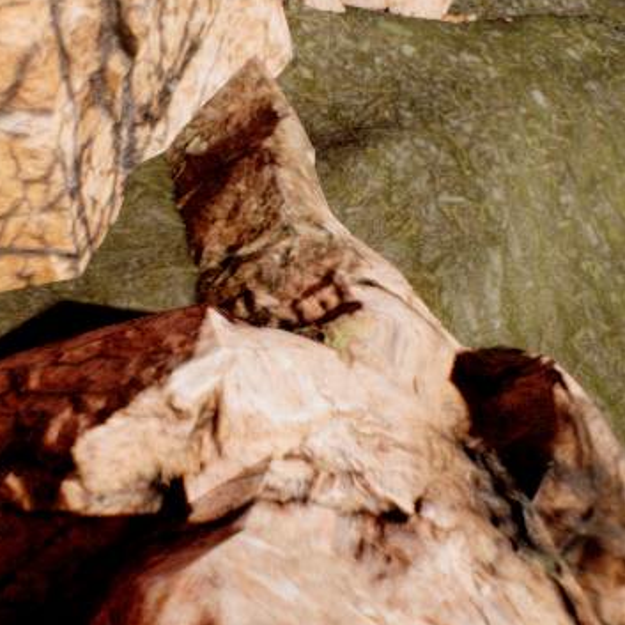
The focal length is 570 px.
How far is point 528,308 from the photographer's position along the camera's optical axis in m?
20.0

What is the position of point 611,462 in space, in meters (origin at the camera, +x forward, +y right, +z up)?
(14.20, 7.27, -3.54)

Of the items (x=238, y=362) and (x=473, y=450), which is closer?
(x=238, y=362)

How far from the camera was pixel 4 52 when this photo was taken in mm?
9947

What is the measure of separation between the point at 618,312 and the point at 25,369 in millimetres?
21742

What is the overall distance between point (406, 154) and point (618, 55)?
2221 centimetres

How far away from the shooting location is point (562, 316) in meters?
21.1

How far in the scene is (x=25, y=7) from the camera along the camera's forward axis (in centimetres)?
964

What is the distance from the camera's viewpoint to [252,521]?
359 inches

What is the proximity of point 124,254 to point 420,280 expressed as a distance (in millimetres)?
8937

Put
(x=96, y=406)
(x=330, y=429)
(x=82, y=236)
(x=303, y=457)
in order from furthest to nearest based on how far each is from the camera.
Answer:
1. (x=82, y=236)
2. (x=330, y=429)
3. (x=303, y=457)
4. (x=96, y=406)

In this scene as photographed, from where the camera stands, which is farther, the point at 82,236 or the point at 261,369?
the point at 82,236

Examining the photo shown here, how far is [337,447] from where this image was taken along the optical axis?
455 inches

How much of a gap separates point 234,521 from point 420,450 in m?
5.43

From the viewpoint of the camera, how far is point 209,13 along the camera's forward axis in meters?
17.2

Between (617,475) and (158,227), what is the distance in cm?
1365

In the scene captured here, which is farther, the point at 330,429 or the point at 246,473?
the point at 330,429

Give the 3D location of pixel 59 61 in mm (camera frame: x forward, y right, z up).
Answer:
(10992, -5122, 5116)

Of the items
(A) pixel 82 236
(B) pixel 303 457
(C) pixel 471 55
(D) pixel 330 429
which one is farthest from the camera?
(C) pixel 471 55

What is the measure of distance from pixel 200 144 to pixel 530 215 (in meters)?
12.9

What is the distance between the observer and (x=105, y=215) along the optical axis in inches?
613

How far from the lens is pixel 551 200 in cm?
2354

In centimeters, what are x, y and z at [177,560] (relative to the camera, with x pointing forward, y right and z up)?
(712, -156, -282)
